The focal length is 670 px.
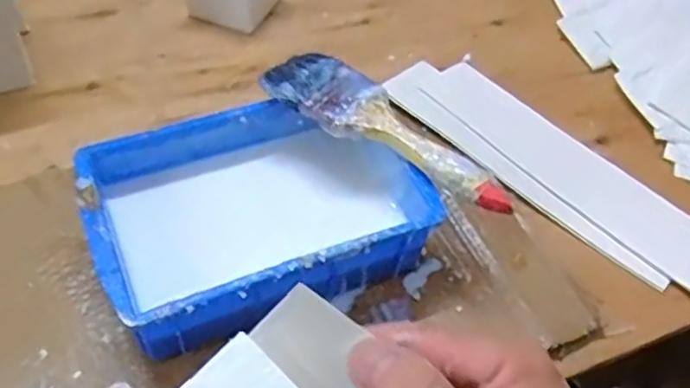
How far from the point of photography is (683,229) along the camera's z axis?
49.3 cm

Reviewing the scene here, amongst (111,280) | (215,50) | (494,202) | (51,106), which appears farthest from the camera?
(215,50)

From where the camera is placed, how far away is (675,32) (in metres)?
0.607

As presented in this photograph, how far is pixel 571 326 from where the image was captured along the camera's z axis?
43.5cm

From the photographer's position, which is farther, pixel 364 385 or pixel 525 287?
pixel 525 287

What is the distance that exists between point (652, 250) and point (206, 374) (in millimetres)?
342

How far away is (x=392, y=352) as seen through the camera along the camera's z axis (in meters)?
0.277

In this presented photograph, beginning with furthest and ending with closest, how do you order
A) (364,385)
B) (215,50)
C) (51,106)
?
(215,50) → (51,106) → (364,385)

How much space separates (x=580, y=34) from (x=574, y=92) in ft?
0.253

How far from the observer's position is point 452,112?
543mm

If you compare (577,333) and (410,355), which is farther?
(577,333)

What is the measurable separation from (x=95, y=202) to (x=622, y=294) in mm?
347

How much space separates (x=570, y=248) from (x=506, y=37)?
0.239m

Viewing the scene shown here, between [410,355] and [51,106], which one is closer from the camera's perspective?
[410,355]

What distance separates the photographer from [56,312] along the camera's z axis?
0.418 meters

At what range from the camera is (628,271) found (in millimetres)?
473

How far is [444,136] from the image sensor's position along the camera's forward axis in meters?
0.530

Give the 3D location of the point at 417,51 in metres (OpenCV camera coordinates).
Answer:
(0.066, -0.129, 0.613)

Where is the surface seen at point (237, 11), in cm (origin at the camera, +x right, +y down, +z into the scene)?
(-9.5, -16.0, 59.3)

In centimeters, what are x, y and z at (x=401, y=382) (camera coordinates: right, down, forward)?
(2.2, 7.4, 26.5)

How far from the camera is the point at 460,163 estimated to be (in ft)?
1.363

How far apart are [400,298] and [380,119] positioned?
116 mm

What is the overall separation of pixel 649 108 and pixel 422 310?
0.280 metres
